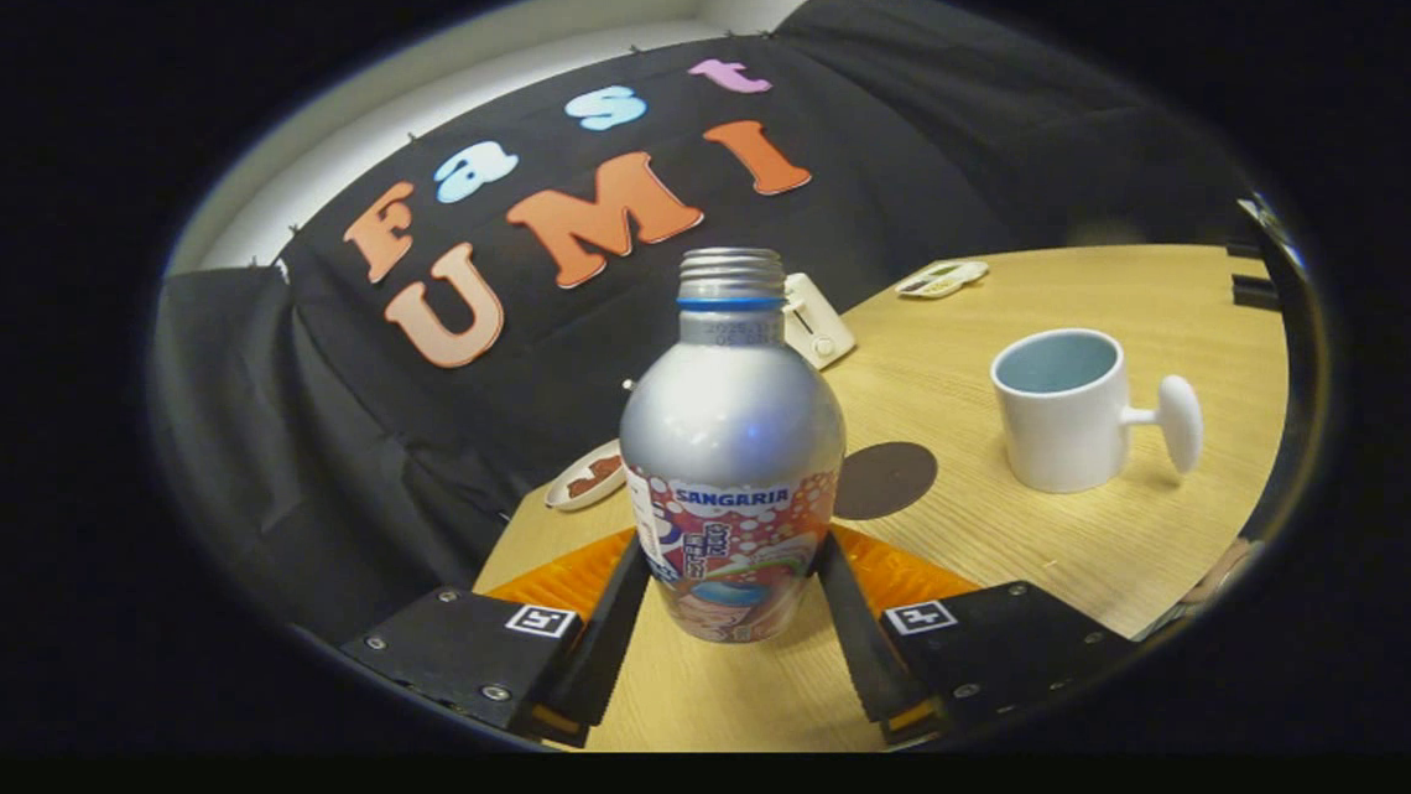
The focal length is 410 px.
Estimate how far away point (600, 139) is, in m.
0.624
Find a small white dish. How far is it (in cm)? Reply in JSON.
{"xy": [581, 471], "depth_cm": 65.5}
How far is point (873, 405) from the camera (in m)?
0.361
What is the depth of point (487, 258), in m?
0.669
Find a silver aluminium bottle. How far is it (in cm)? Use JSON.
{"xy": [732, 424], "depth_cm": 9.3}
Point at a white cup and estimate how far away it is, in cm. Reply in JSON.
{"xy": [1057, 414], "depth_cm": 12.9}
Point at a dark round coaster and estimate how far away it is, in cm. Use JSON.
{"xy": [885, 479], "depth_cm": 25.7}
